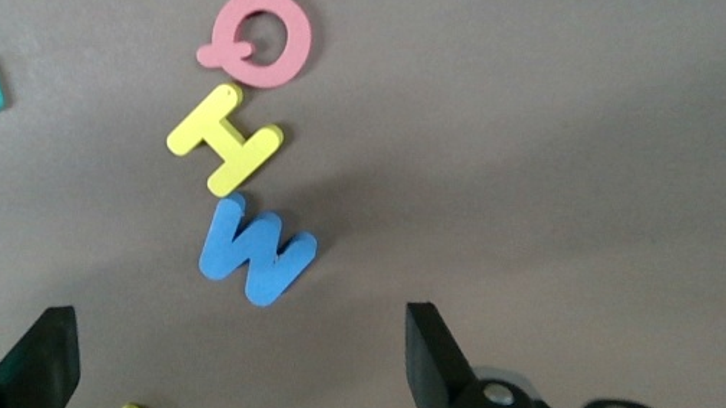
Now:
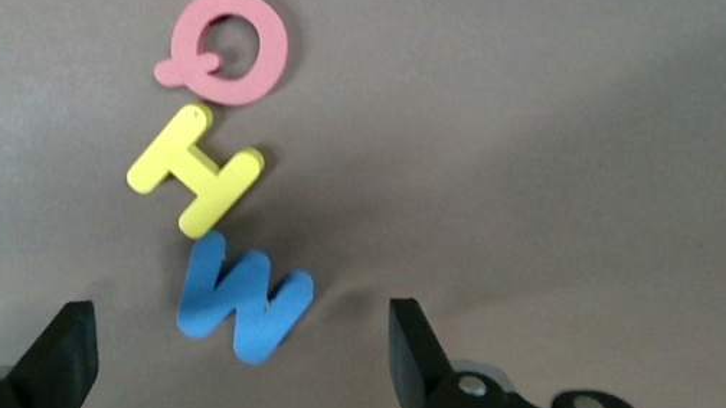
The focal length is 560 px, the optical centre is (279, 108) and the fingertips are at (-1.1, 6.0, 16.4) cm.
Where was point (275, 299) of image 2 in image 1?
[283, 253]
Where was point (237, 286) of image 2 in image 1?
[252, 240]
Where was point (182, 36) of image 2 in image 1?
[222, 26]
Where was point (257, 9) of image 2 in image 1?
[287, 7]
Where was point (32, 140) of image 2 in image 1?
[88, 103]
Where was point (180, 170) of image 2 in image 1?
[212, 139]
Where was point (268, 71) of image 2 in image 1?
[293, 61]
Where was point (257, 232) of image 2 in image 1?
[272, 195]
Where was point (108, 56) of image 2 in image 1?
[158, 37]
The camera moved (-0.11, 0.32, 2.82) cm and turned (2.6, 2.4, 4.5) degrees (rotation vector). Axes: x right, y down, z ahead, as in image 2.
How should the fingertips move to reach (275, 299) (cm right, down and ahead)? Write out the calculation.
Same point in image 1: (283, 253)
Lens distortion: small
With the camera's turn undone = (283, 253) rotated by (-2.6, -2.4, -4.5) degrees = (272, 281)
Disparity in y = 281 - 299 = -18 px
Pixels from centre = 281 - 108 = 173 px
Depth = (focal length * move down - pixels from centre * move ahead) / disparity = (560 * 0.32 - 173 * 2.82) / (-18) = (179.2 - 487.86) / (-18) = -308.66 / (-18) = 17.1 cm
Right of the camera = (x - centre x) * depth / focal length = (275 - 279) * 17.1 / 560 = -0.1 cm
Down from the camera = (y - centre y) * depth / focal length = (299 - 108) * 17.1 / 560 = 5.8 cm
Offset = (right, down, depth) - fingertips = (-0.1, 5.8, 17.1) - (-1.1, 6.0, 16.4) = (1.0, -0.2, 0.7) cm
Between the fingers? maybe
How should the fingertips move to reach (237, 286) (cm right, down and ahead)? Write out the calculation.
Same point in image 1: (252, 240)
Lens distortion: small
With the camera's turn undone = (252, 240) rotated by (-2.6, -2.4, -4.5) degrees = (240, 270)
Disparity in y = 270 - 286 = -16 px
Pixels from centre = 270 - 108 = 162 px
Depth = (focal length * move down - pixels from centre * move ahead) / disparity = (560 * 0.32 - 162 * 2.82) / (-16) = (179.2 - 456.84) / (-16) = -277.64 / (-16) = 17.4 cm
Right of the camera = (x - centre x) * depth / focal length = (237 - 279) * 17.4 / 560 = -1.3 cm
Down from the camera = (y - centre y) * depth / focal length = (286 - 108) * 17.4 / 560 = 5.5 cm
Offset = (right, down, depth) - fingertips = (-1.3, 5.5, 17.4) - (-1.1, 6.0, 16.4) = (-0.2, -0.5, 1.0) cm
Between the fingers? maybe
